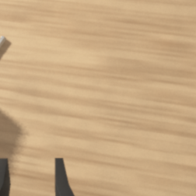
[request] What is the distance between the camera and the surface at (145, 77) in cm?
[reply] ~22.3 centimetres
[request] Is it more than 30 centimetres from the camera to the surface at (113, 17)? Reply YES or NO.
[reply] NO
[request] The surface at (120, 180) is how far from the camera in cm?
[reply] ~20.4 centimetres
[request] Estimate depth: the surface at (185, 113). Give it in cm.
[reply] ~21.8 centimetres
[request] What's the range from the camera to the surface at (130, 111) in cm?
[reply] ~21.6 centimetres
